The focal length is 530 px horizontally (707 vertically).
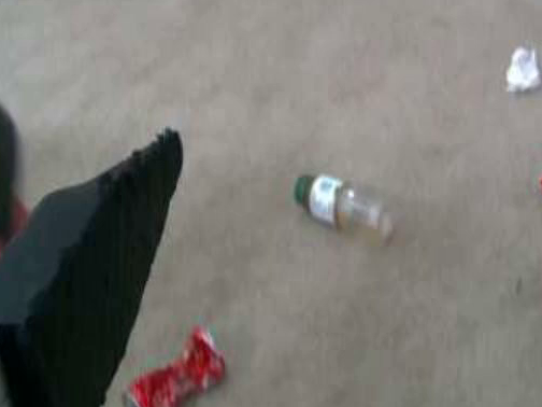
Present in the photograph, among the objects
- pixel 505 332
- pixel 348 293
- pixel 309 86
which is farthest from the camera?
pixel 309 86

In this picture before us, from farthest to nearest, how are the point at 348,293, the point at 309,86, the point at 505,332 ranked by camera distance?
the point at 309,86 → the point at 348,293 → the point at 505,332

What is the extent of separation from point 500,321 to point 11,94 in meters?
1.359

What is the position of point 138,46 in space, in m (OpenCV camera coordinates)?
(-0.363, -0.329, 1.503)

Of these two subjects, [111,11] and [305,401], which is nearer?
[305,401]

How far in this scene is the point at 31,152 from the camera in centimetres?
127.0

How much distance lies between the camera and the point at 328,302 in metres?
0.736

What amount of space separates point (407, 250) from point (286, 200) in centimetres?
23.3

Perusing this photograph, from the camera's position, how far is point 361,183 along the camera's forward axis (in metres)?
0.866

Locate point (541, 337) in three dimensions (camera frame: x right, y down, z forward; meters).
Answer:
(0.323, 0.122, 0.595)

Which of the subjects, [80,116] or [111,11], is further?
[111,11]

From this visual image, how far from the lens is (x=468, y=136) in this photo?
856 millimetres

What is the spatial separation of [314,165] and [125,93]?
606 mm

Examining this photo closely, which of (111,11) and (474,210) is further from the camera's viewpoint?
(111,11)

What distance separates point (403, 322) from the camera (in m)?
0.675

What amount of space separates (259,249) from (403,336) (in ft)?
0.885

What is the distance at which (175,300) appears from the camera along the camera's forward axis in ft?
2.721

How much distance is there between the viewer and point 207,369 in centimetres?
69.7

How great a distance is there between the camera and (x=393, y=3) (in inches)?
48.99

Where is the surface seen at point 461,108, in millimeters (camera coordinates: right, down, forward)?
(346, -130, 910)

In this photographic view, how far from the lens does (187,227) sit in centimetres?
93.2

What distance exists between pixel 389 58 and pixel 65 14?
4.028 ft

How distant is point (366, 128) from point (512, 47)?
0.333 metres
